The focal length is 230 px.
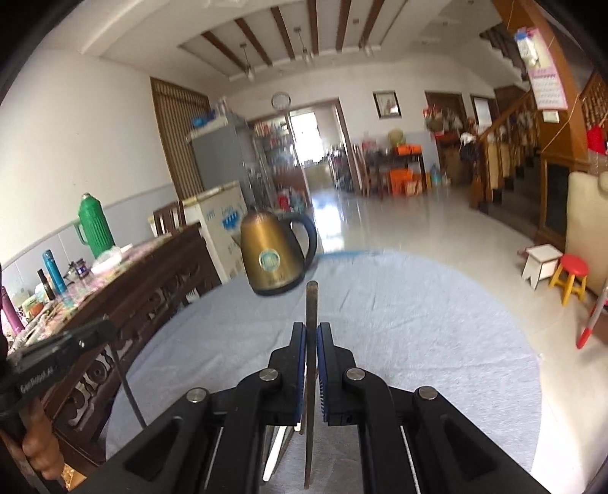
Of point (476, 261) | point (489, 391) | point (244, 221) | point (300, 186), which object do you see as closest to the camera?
point (489, 391)

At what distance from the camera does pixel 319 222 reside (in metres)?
3.285

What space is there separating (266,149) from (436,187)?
3.388 metres

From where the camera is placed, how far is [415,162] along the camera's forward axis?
358.5cm

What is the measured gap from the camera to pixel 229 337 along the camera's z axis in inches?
19.19

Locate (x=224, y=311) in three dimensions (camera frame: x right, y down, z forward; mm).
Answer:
(-224, 117, 589)

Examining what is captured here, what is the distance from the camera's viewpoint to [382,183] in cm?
387.8

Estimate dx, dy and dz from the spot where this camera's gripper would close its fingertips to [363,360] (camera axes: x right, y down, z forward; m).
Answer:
(0.088, 0.113, 0.221)

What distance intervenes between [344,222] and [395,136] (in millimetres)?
2215

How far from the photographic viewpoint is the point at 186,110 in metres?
2.374

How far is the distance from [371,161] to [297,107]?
176.4 cm

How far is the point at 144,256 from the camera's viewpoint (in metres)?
0.604

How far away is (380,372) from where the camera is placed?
12.59 inches

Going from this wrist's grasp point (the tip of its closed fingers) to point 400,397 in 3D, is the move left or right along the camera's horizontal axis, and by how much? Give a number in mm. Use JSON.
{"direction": "right", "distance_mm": 32}

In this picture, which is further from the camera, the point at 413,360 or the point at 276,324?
the point at 276,324

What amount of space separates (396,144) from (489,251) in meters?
2.996

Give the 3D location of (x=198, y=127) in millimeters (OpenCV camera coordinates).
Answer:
(-1403, -1795, 2356)

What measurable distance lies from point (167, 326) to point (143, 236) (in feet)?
5.104

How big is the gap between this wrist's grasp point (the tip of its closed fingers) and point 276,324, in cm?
38.1

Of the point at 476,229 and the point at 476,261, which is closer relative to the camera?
the point at 476,261

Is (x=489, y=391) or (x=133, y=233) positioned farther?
(x=133, y=233)

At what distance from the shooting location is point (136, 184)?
1586mm

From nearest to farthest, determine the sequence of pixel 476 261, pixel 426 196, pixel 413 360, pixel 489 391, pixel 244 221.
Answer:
pixel 489 391 < pixel 413 360 < pixel 244 221 < pixel 476 261 < pixel 426 196

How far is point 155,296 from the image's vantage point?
2.084 ft

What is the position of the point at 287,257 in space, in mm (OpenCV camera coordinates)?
(-54, -28, 606)

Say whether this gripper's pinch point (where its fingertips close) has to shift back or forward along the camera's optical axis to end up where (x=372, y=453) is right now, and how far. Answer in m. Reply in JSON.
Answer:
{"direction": "back", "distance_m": 0.084}

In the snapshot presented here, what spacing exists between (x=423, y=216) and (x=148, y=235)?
301.2 centimetres
